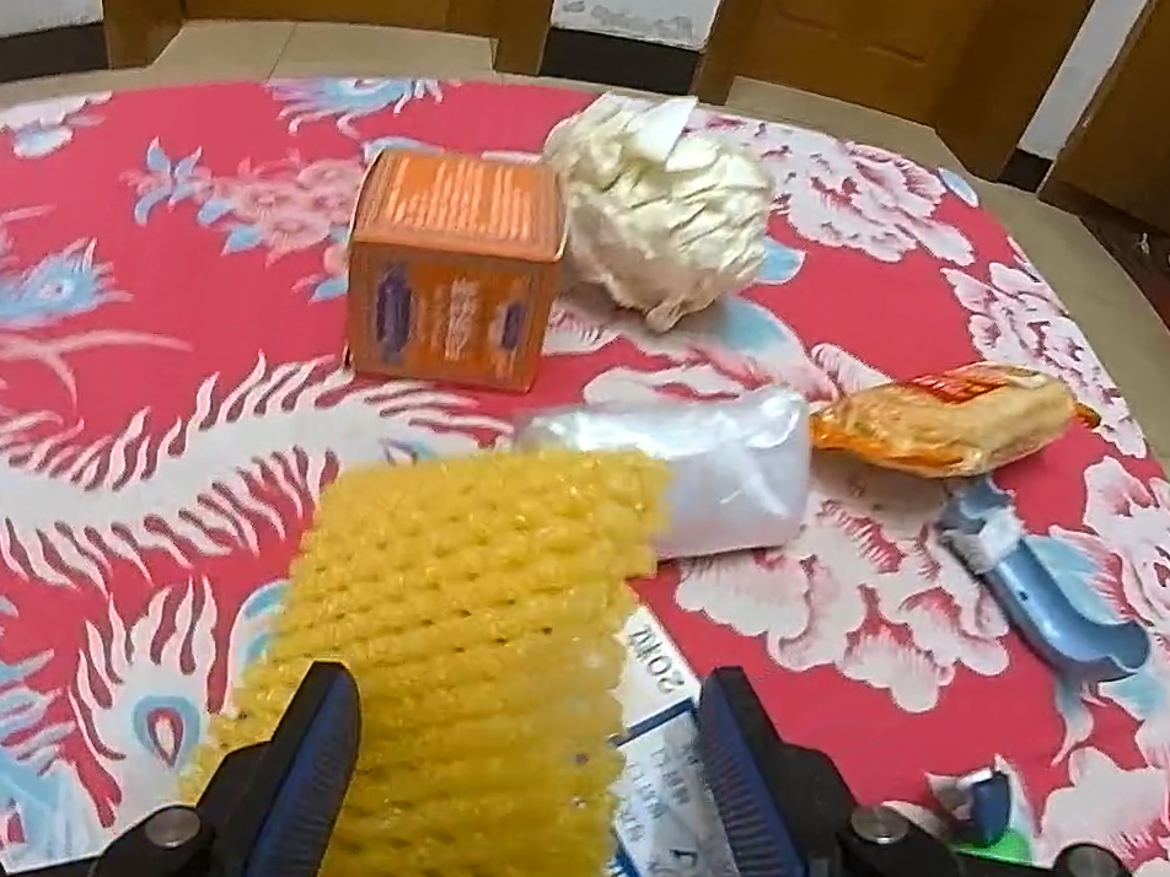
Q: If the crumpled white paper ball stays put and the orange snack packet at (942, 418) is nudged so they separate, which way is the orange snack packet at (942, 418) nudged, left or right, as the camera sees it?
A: right
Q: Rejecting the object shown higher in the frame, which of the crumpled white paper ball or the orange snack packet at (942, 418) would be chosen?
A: the orange snack packet
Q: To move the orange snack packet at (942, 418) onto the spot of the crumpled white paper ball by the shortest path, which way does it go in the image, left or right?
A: left
